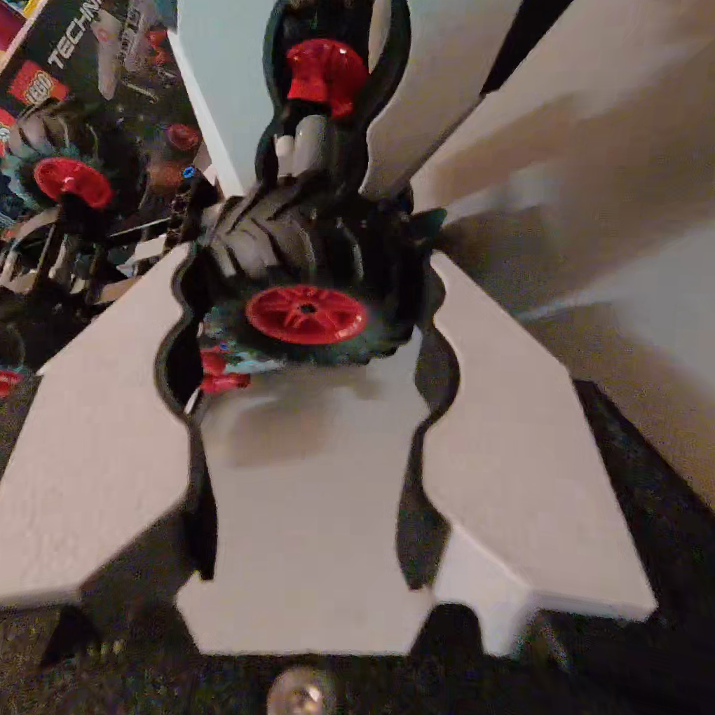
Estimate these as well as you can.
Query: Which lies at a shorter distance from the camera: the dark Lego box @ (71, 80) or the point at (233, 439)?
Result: The point at (233, 439).
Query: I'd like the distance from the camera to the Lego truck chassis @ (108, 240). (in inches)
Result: 8.3 inches.
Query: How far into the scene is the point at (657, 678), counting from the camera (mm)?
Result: 61 millimeters.
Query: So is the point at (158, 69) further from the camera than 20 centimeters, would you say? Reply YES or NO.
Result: YES.
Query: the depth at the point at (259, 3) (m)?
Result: 0.105 meters.
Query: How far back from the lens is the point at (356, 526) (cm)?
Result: 18.8 centimeters.
